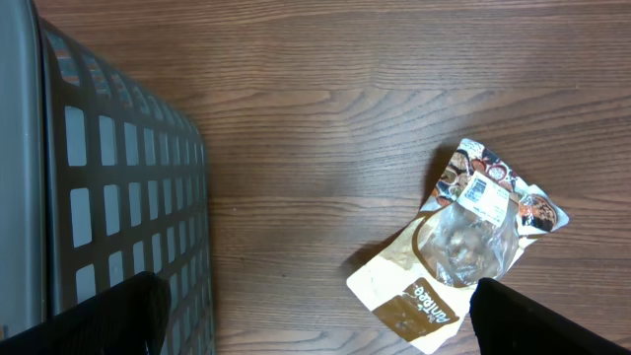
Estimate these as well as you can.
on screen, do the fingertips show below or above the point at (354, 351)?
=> above
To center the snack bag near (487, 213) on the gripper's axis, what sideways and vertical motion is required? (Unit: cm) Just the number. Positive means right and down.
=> (+17.4, +10.2)
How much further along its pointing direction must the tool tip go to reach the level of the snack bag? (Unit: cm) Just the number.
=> 20.4
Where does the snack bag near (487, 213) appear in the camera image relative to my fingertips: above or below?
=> above
